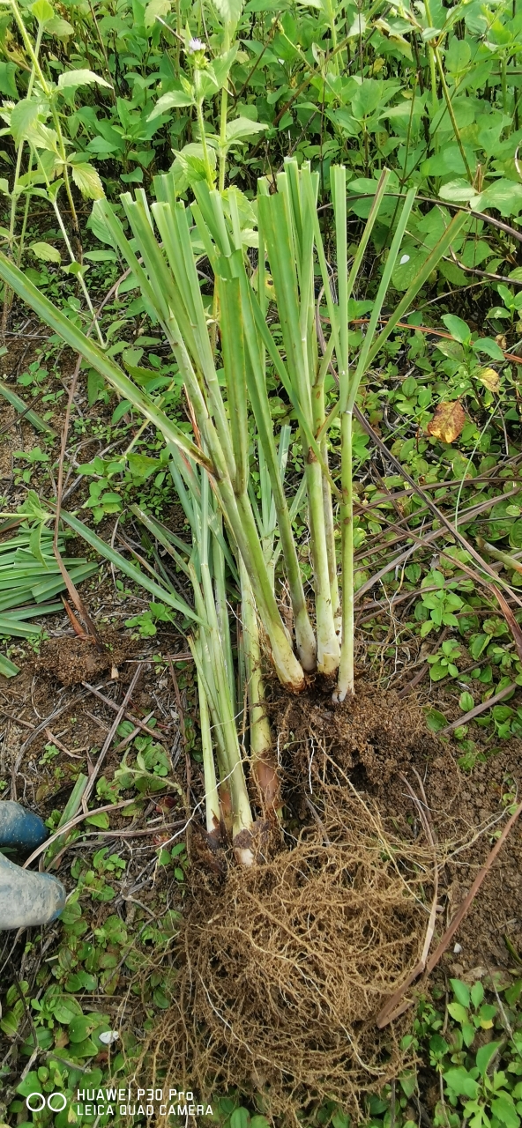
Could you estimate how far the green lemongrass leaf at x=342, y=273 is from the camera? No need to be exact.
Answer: 70 cm from the camera.
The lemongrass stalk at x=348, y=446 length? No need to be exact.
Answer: I'd say 55 cm.
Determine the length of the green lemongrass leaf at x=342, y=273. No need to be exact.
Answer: 21 cm.
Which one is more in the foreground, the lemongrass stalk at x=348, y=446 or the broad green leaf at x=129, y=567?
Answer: Closer: the lemongrass stalk
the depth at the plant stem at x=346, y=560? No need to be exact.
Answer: It's roughly 80 cm from the lens.
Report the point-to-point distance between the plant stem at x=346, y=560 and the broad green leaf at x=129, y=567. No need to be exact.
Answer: 29 cm or so.
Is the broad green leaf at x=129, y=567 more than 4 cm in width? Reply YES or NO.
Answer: NO
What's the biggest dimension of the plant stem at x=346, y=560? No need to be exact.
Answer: About 30 cm, I think.
